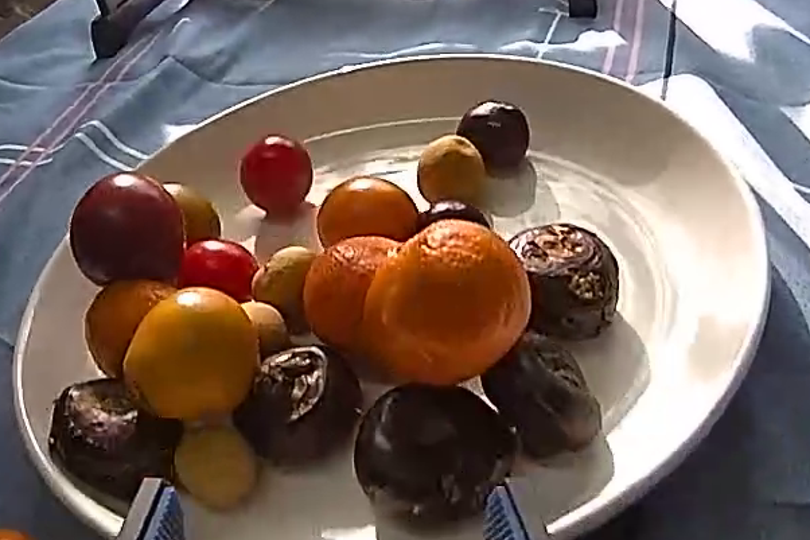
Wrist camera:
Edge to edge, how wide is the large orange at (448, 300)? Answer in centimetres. 4.6 cm.
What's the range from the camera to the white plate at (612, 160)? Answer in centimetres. 31.3 cm.
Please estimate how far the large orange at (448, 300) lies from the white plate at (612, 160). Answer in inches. 5.7 in.
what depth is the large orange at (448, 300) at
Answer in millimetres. 207 mm.
